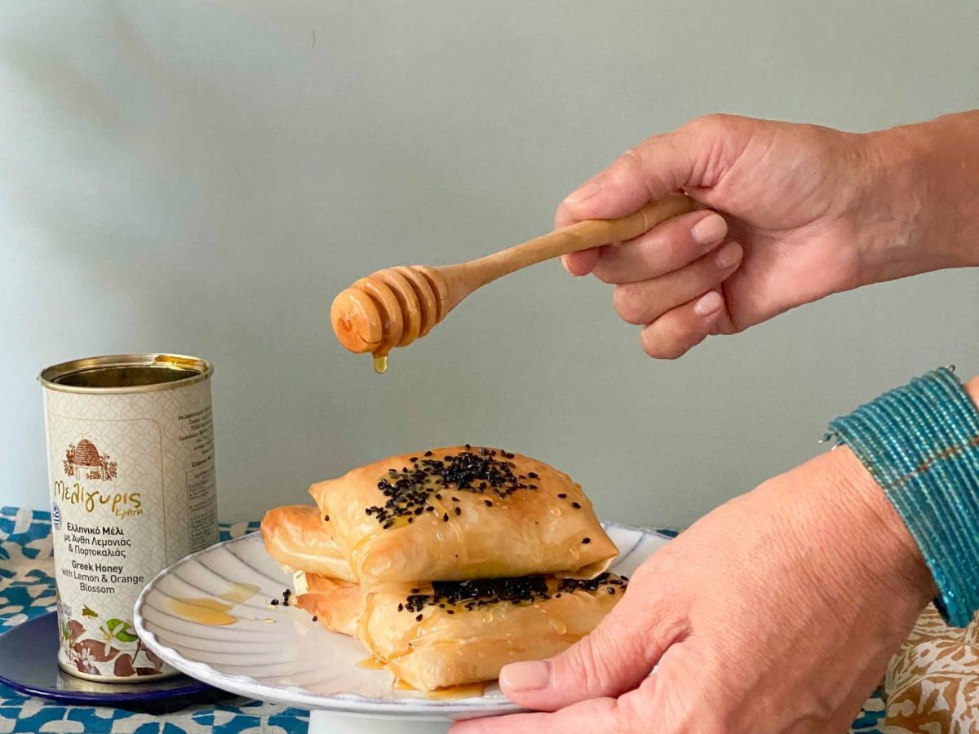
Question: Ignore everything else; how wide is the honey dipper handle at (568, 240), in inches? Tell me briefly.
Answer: For the honey dipper handle at (568, 240), the width is 0.4 in.

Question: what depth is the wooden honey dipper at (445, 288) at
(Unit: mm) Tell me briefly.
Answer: The camera is separated from the wooden honey dipper at (445, 288) by 605 mm.

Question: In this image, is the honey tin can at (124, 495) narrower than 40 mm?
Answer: no

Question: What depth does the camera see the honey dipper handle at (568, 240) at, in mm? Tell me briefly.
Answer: The honey dipper handle at (568, 240) lies at roughly 681 mm from the camera.

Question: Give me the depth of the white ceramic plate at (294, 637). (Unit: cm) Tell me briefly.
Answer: The distance between the lens and the white ceramic plate at (294, 637) is 67.2 cm.

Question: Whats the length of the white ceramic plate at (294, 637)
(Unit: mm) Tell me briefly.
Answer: A ruler laid along the white ceramic plate at (294, 637) would read about 208 mm.

